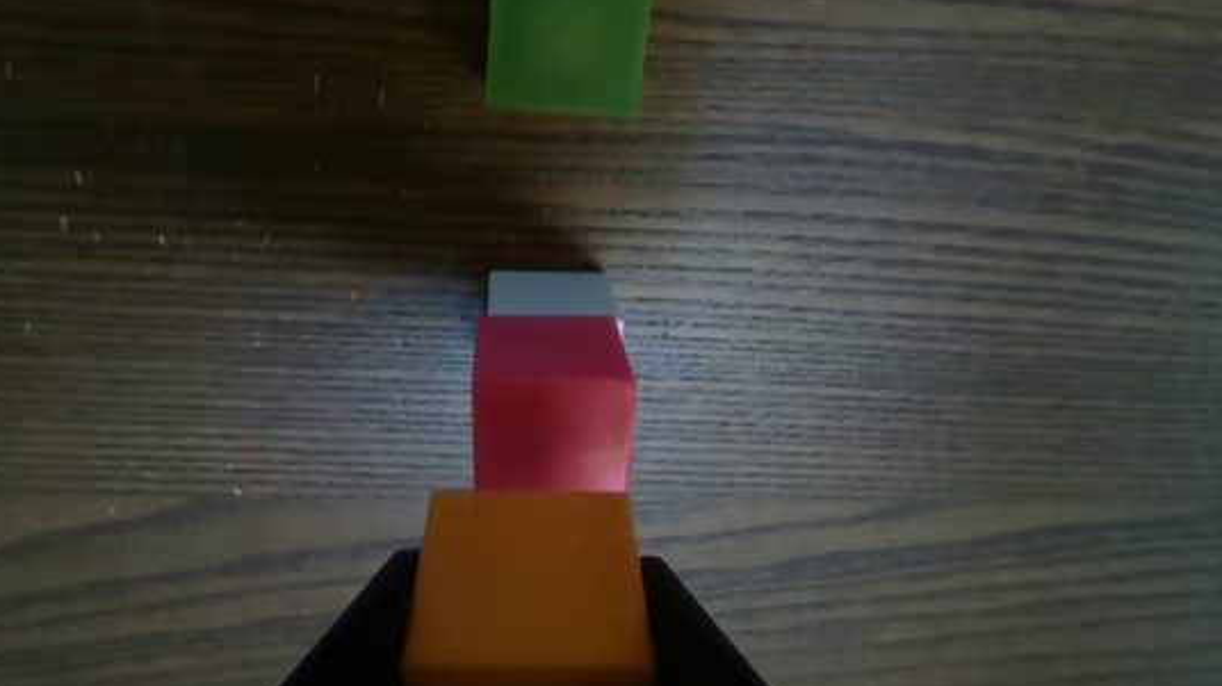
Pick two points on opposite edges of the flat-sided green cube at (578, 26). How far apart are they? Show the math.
Real size ≈ 2.5 cm
Edges: (490, 21), (647, 30)
Size in pixels = √((647 - 490)² + (30 - 21)²) = 157 px
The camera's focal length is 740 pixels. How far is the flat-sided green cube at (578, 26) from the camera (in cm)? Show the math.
Distance from the camera = focal length × real size / size in pixels = 740 × 2.5 / 157 = 11.8 cm
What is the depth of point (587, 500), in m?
0.090
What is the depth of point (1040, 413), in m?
0.178
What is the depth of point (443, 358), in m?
0.168
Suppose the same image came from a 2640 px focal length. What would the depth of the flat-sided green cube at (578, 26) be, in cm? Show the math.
Distance from the camera = focal length × real size / size in pixels = 2640 × 2.5 / 157 = 42.0 cm
